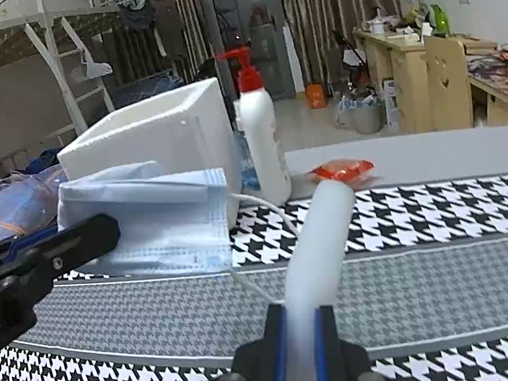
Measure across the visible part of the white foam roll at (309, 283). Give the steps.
Physical span ≈ 2.1 cm
Opposite edges: (285, 279), (338, 289)
Span in the image = √((338 − 285)² + (289 − 279)²) = 54 px
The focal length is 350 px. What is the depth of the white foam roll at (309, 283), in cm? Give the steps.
Distance from the camera = focal length × physical span / span in the image = 350 × 2.1 / 54 = 13.6 cm
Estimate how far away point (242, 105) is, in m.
0.38
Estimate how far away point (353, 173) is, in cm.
42.8
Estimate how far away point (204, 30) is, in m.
3.34
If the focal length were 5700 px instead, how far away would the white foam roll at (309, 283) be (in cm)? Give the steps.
Distance from the camera = focal length × physical span / span in the image = 5700 × 2.1 / 54 = 221.7 cm
